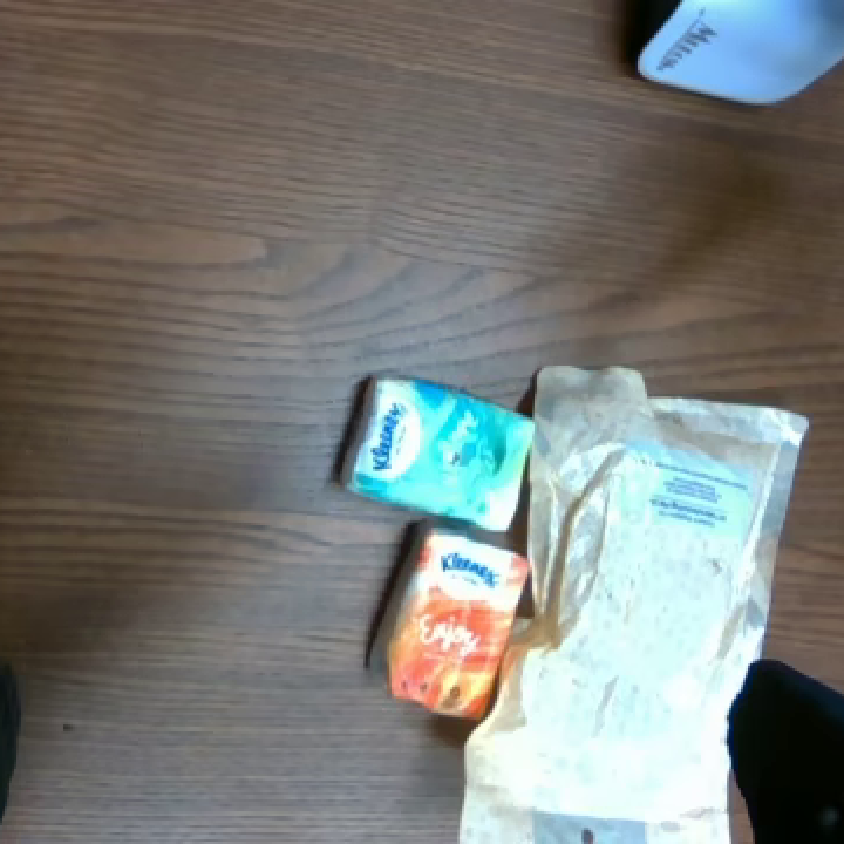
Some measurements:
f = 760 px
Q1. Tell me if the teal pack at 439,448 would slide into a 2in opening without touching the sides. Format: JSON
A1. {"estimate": false}

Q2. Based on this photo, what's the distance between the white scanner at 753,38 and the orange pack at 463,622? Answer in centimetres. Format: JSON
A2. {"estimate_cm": 28.9}

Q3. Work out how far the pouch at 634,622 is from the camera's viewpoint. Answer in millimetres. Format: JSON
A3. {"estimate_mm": 338}

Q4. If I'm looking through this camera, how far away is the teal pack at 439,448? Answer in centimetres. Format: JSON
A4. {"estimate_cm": 32.8}

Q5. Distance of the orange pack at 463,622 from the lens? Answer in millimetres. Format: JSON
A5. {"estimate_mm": 333}

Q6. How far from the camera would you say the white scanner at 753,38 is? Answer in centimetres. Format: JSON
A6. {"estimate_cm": 33.6}

